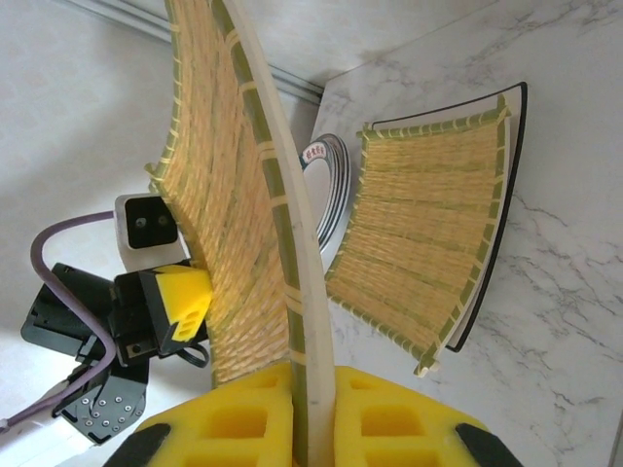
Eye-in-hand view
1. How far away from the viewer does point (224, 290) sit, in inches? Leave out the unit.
9.1
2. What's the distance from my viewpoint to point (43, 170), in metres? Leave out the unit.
0.621
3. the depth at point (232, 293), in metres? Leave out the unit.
0.217
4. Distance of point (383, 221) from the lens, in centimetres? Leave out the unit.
42.2
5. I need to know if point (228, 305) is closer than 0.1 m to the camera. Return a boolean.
false
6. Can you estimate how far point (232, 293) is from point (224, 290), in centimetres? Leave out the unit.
1.5
